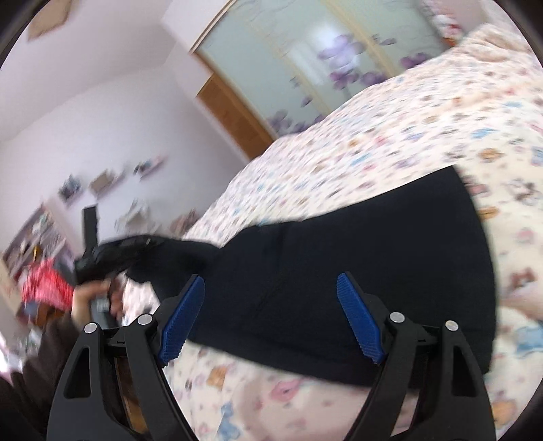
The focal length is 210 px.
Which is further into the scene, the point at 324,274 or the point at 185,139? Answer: point at 185,139
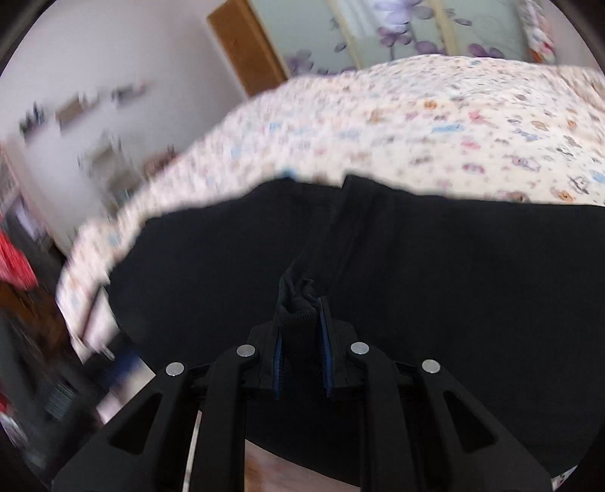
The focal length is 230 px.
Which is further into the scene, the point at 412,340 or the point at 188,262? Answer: point at 188,262
